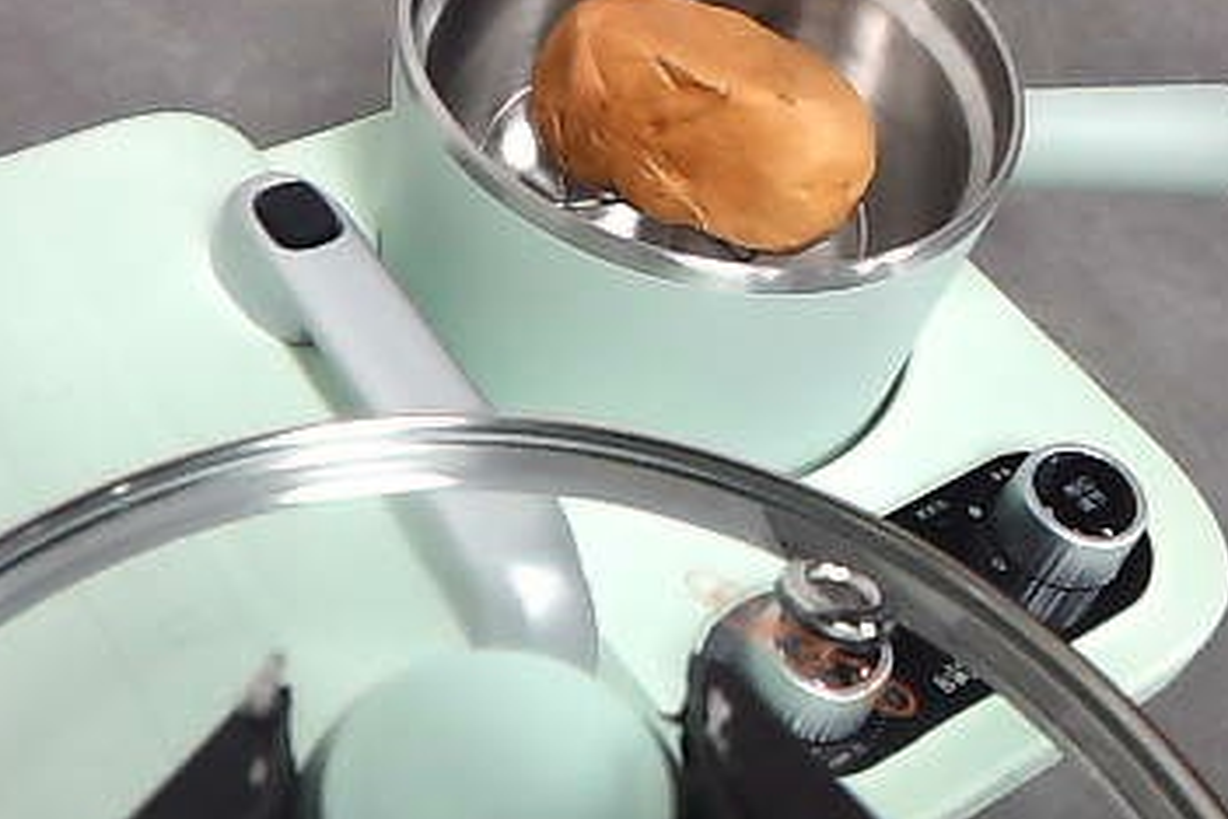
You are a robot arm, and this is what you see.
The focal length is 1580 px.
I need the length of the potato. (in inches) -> 3.5
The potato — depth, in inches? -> 15.2
